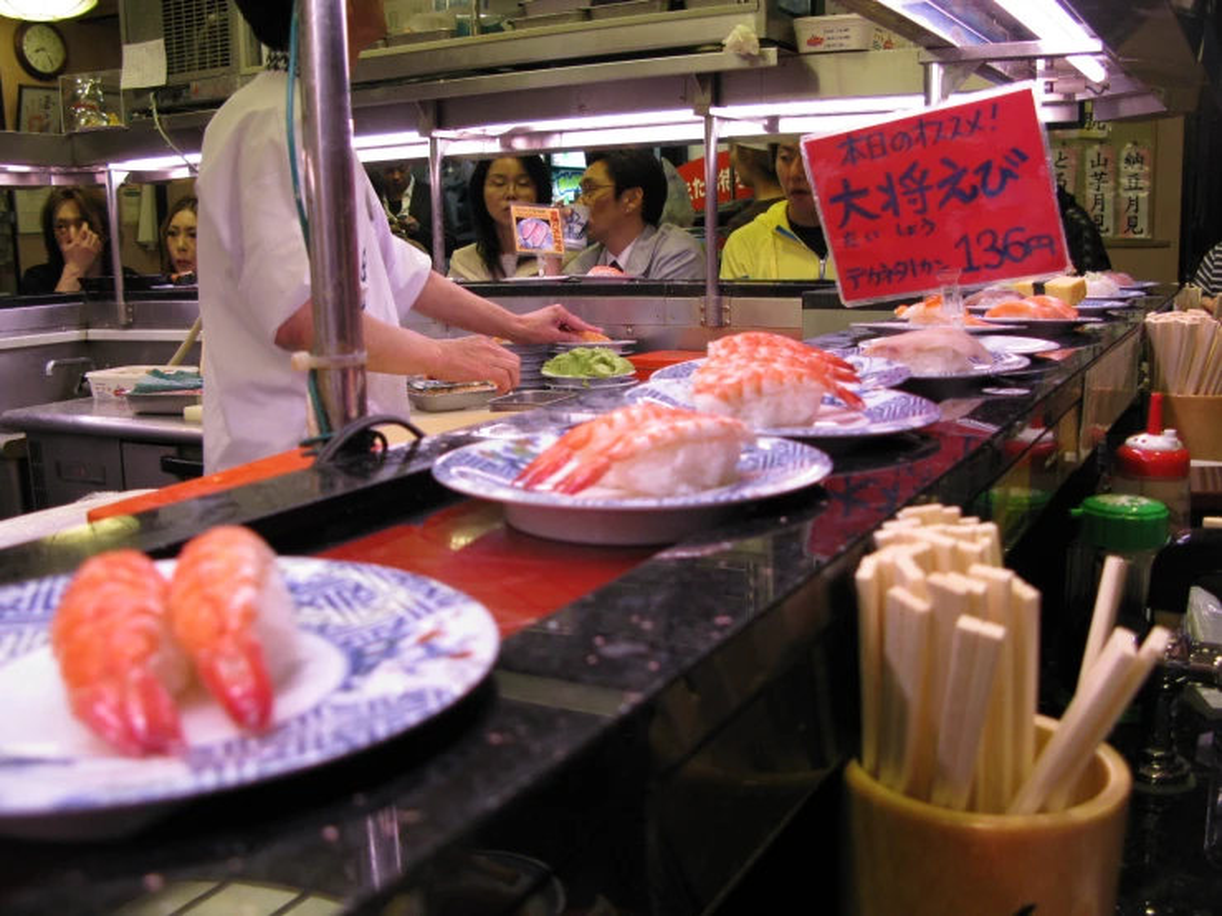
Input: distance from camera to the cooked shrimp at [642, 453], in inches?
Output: roughly 27.3 inches
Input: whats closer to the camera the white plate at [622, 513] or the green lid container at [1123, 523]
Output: the white plate
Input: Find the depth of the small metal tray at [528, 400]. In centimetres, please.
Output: roughly 160.9 centimetres
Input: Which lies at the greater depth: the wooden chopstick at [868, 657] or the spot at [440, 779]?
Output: the wooden chopstick at [868, 657]
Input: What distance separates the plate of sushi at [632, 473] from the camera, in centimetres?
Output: roughly 69.6 centimetres
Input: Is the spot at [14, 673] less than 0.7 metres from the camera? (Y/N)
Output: Y
